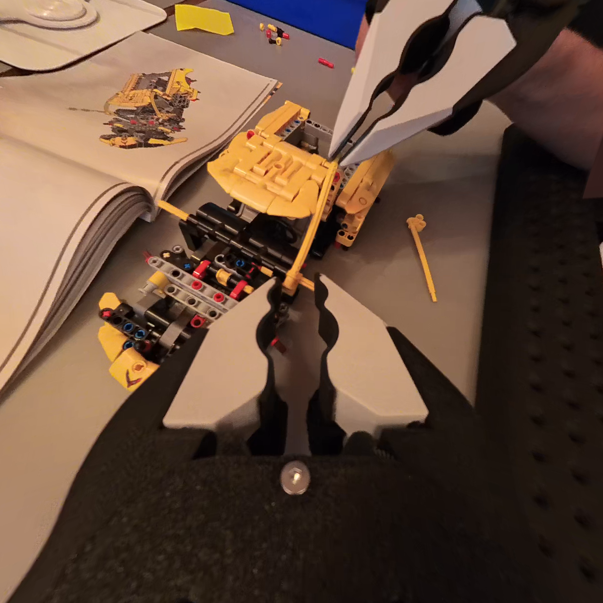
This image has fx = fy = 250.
> Would you say the surface at column 14, row 155 or the surface at column 19, row 391 is farther from the camera?
the surface at column 14, row 155
> The surface at column 279, row 424 and the surface at column 553, row 85: how much farther off is the second one? I need it in mm.
69 millimeters
> Next: depth of the surface at column 524, row 216 minus depth of the surface at column 397, row 10. I need it in mm.
124 millimeters
> depth of the surface at column 321, row 341
I need it in mm.
182 millimeters
> Based on this photo, what's the distance between the surface at column 279, row 424 and the surface at column 19, row 391? I need it in mm.
148 millimeters
